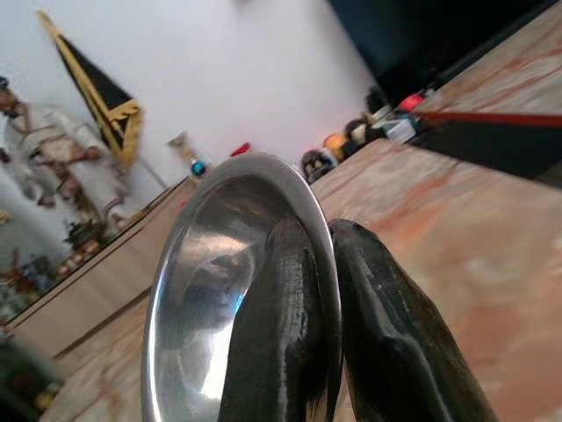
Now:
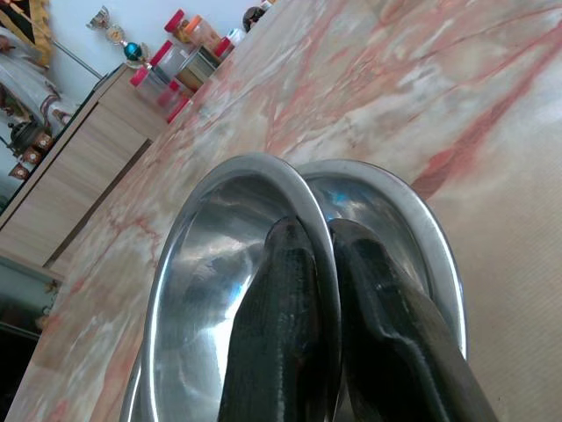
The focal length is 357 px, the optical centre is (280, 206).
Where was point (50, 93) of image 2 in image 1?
[116, 197]
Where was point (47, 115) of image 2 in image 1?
[107, 216]
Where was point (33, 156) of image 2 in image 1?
[79, 258]
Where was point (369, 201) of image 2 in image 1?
out of view
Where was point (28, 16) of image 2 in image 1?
[123, 131]
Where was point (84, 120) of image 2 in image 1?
[127, 240]
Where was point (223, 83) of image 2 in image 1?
hidden
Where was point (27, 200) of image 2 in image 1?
[60, 297]
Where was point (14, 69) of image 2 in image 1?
[95, 174]
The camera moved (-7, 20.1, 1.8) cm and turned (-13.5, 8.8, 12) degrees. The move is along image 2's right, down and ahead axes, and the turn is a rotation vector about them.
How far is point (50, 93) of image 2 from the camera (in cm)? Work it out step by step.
Match in image 1: (116, 197)
Lens distortion: small
Corrected for the turn = (116, 197) rotated by (13.5, -8.8, -12) degrees = (32, 152)
Parallax in y = 152 - 93 = 59 px
Pixels from centre = 152 - 206 = -54 px
Depth = (focal length × move down - pixels from centre × move ahead) / parallax = (357 × 20.1 - (-54) × 1.8) / 59 = (7175.7 - (-97.2)) / 59 = 7272.9 / 59 = 123.3 cm
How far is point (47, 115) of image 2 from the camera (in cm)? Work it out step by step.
Match in image 1: (107, 216)
Lens distortion: small
Corrected for the turn = (107, 216) rotated by (13.5, -8.8, -12) degrees = (29, 174)
Parallax in y = 174 - 115 = 59 px
Pixels from centre = 174 - 206 = -32 px
Depth = (focal length × move down - pixels from centre × move ahead) / parallax = (357 × 20.1 - (-32) × 1.8) / 59 = (7175.7 - (-57.6)) / 59 = 7233.3 / 59 = 122.6 cm
